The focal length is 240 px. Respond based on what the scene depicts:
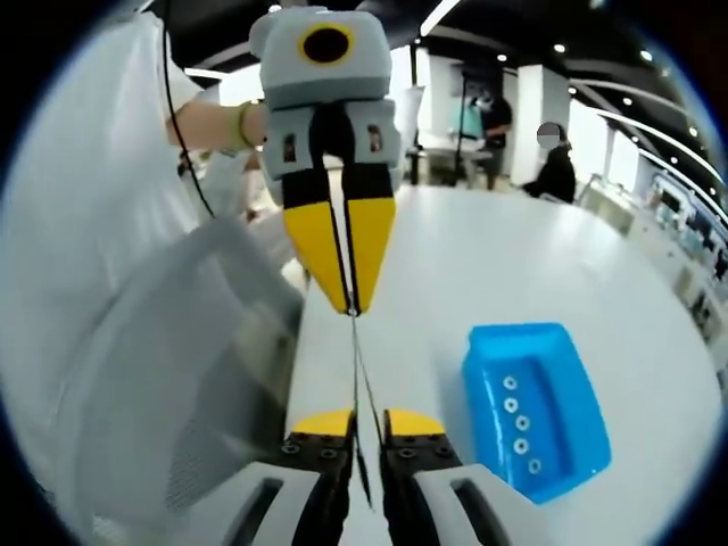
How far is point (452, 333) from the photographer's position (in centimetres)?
27.1

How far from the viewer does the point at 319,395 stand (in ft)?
0.713

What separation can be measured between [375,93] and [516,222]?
575 mm

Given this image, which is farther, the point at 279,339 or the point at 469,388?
the point at 279,339

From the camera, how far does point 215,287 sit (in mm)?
218

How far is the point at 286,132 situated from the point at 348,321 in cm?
22.4

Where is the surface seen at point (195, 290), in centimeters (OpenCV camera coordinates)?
(-17.0, -0.2, 19.5)

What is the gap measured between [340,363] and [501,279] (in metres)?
0.282

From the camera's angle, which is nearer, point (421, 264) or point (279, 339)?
point (279, 339)

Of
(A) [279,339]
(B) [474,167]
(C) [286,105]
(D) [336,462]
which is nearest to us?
(D) [336,462]

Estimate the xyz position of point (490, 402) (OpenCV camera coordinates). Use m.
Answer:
(0.097, 0.086, 0.156)

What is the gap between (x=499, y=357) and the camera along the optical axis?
0.742 feet

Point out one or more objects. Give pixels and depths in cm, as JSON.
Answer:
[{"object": "table", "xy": [512, 249], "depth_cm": 41.8}]

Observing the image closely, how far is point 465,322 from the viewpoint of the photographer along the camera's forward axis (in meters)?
0.283

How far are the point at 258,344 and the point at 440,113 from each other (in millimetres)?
4336

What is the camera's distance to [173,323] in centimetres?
16.4

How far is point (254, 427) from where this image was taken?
18.9 cm

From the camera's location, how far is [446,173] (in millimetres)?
2210
